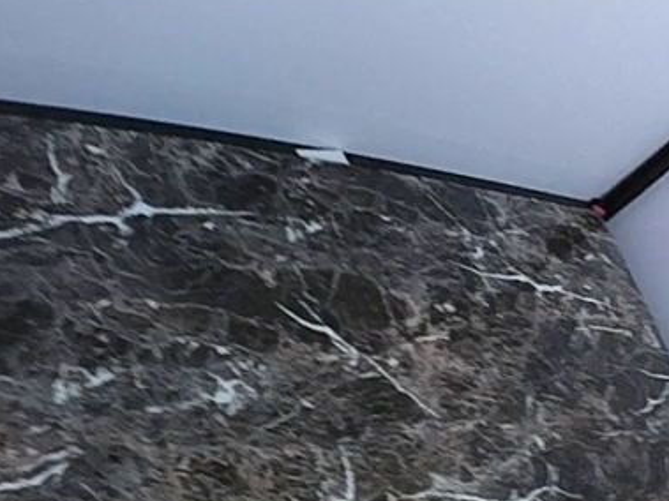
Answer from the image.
pixel x=496, y=154 distance to camera	75.9 cm
pixel x=269, y=404 camera depth	42.8 cm
pixel x=590, y=249 behind pixel x=189, y=270 (depth)	38.0 cm
